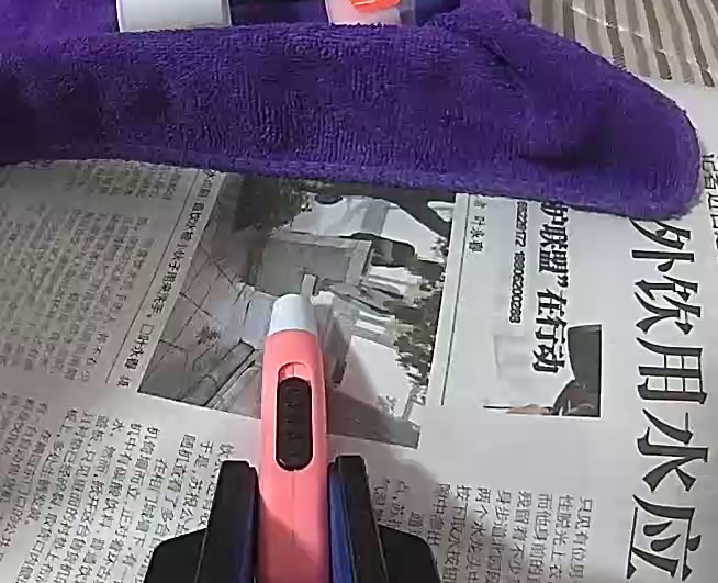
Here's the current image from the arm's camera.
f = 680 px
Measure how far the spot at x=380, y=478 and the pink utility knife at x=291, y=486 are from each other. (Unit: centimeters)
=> 2.2 centimeters.
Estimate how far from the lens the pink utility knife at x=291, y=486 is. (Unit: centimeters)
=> 11.1 centimeters.
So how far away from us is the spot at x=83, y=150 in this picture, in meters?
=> 0.177 meters.
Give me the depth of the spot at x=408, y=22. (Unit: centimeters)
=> 17.7 centimeters.
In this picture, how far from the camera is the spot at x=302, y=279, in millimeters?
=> 154 millimeters.
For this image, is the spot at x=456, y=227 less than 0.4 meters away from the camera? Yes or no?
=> Yes.
